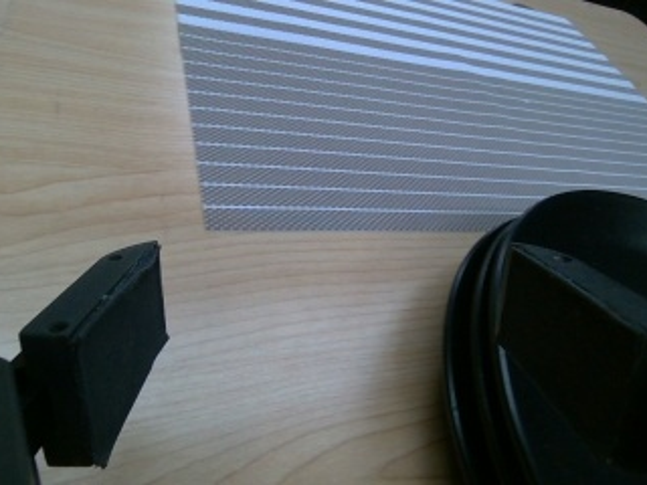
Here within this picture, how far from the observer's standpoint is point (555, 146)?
1.083 feet

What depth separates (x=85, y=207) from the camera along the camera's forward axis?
0.17 metres

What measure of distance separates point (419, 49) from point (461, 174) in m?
0.13

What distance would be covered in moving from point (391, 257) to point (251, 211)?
0.07 metres

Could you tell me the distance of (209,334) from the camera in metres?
0.15

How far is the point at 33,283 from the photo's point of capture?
0.14m

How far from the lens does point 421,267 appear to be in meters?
0.21

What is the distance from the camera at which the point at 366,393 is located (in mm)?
164

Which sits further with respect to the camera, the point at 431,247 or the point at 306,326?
the point at 431,247

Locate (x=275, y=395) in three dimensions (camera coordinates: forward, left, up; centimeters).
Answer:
(15.1, 1.7, -5.3)

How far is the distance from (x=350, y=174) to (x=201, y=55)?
11.0 centimetres

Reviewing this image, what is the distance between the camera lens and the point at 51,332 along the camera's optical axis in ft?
0.20

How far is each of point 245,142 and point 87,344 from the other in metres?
0.17

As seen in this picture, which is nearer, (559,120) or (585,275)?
(585,275)

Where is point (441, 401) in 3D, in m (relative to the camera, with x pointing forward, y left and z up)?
(0.174, -0.046, -0.062)

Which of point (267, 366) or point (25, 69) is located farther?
point (25, 69)

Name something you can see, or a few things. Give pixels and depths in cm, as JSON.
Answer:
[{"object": "dish", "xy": [643, 227], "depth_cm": 22.5}, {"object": "mat", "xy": [431, 112], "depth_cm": 29.6}]

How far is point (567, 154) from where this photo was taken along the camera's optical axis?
32.9cm
